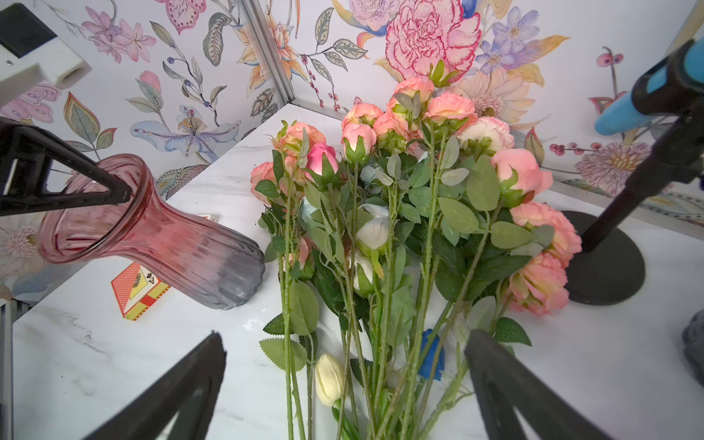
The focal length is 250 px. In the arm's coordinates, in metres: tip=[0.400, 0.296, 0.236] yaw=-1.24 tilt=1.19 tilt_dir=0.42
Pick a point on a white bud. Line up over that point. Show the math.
White bud: at (329, 377)
Spot straight below the gripper: (386, 404)
Offset right in the image: about -0.058 m
Offset up in the image: about 0.023 m
Image right, in the arm's axes = (cos(yaw), sin(yaw)) = (cos(-1.24), sin(-1.24)) = (0.325, -0.946)
Image up, in the arm's axes = (-sin(yaw), cos(yaw)) = (0.946, 0.325)
Move = offset right * image right + offset up * image up = -0.058 * (0.325, -0.946) + 0.023 * (0.946, 0.325) = (0.003, 0.062) m
New position = tip + move = (0.400, 0.296) + (0.003, 0.062) = (0.403, 0.358) m
Length of the move = sqrt(0.003^2 + 0.062^2) = 0.062 m
Lined up already (within 0.02 m)? 0.062 >= 0.02, so no
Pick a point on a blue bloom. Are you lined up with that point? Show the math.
Blue bloom: at (428, 359)
Spot straight below the gripper: (386, 404)
Offset right in the image: about 0.046 m
Offset up in the image: about 0.034 m
Image right, in the arm's axes = (cos(yaw), sin(yaw)) = (cos(-1.24), sin(-1.24)) = (0.325, -0.946)
Image up, in the arm's axes = (-sin(yaw), cos(yaw)) = (0.946, 0.325)
Move = offset right * image right + offset up * image up = 0.046 * (0.325, -0.946) + 0.034 * (0.946, 0.325) = (0.047, -0.032) m
New position = tip + move = (0.400, 0.296) + (0.047, -0.032) = (0.447, 0.264) m
Length of the move = sqrt(0.047^2 + (-0.032)^2) = 0.057 m
Lined up (within 0.02 m)? 0.057 >= 0.02, so no
